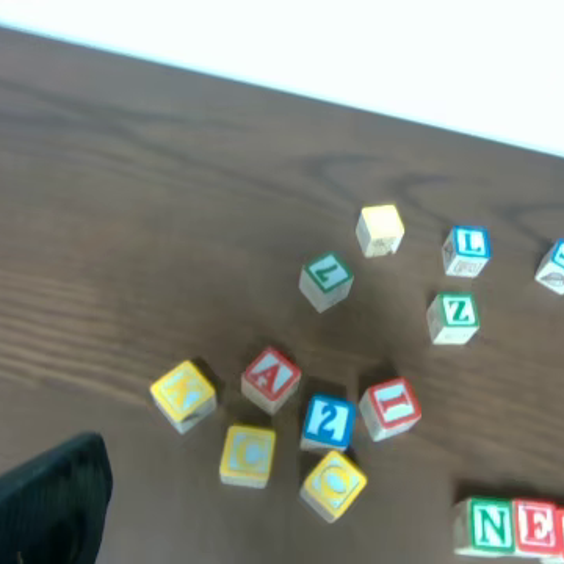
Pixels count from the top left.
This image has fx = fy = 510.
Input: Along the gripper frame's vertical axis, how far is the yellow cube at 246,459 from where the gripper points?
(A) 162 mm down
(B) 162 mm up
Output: A
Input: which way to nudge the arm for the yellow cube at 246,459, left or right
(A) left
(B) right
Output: A
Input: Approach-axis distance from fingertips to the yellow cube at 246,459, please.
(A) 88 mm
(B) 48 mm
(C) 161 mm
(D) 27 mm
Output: C
